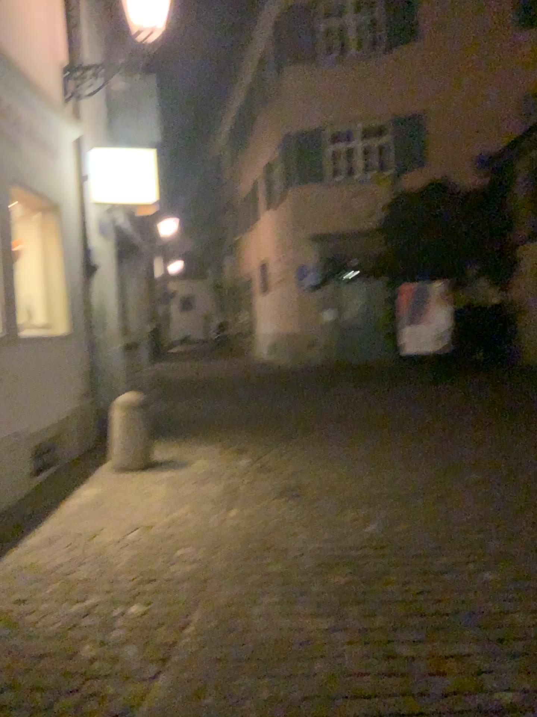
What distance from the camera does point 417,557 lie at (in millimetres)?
3525

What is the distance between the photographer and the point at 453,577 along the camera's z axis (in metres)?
3.27

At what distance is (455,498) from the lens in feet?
15.2

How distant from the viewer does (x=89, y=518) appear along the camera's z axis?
4297 millimetres

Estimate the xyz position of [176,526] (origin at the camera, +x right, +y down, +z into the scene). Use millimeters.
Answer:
(-626, 1208, 4098)

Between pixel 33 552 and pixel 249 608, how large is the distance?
5.09 feet

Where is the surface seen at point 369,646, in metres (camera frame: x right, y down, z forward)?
(0.44, 1.28, 2.59)

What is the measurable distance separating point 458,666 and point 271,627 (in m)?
0.83

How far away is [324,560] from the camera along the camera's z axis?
3.49 meters

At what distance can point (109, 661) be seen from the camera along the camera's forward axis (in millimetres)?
2498

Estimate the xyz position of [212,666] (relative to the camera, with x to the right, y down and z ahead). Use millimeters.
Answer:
(-225, 1298, 2453)

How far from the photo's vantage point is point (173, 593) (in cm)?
309

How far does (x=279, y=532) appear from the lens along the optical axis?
396 centimetres

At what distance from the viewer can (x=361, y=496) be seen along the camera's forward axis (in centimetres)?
471
